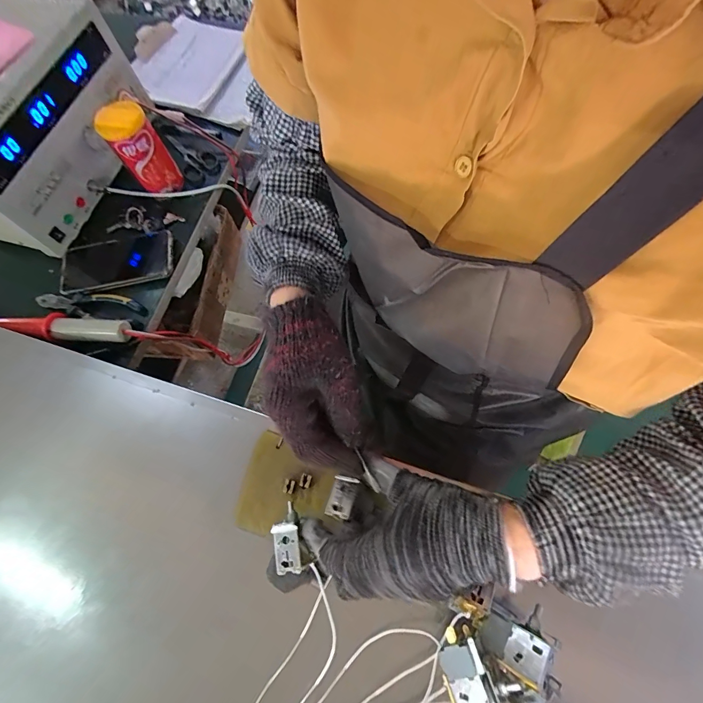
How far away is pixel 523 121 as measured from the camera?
0.604 ft

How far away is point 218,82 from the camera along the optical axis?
2.296 feet

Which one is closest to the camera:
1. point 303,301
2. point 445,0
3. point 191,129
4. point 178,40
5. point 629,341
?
point 445,0

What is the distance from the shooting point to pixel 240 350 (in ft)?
4.332

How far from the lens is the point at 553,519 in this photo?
9.98 inches

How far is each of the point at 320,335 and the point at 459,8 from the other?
208 millimetres

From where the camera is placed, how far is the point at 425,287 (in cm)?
25.0

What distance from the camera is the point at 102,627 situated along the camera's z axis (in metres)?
0.397

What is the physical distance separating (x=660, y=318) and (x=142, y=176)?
2.130 feet

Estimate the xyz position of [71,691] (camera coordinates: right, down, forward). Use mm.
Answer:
(-265, 322, 367)

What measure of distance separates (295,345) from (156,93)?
0.686 metres

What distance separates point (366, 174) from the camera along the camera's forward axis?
240mm

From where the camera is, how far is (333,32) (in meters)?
0.200

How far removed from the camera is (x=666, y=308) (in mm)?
172

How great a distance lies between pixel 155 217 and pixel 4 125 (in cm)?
18.9

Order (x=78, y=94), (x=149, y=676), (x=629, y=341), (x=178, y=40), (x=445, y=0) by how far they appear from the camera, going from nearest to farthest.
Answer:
(x=445, y=0)
(x=629, y=341)
(x=149, y=676)
(x=78, y=94)
(x=178, y=40)

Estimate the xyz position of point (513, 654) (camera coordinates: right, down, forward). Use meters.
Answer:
(0.124, 0.232, 0.297)

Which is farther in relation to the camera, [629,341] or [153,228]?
[153,228]

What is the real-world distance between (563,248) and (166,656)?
0.505m

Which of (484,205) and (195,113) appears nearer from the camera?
(484,205)

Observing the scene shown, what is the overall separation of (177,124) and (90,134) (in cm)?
14.7

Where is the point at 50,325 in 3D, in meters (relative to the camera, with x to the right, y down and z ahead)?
(-0.402, -0.035, 0.518)
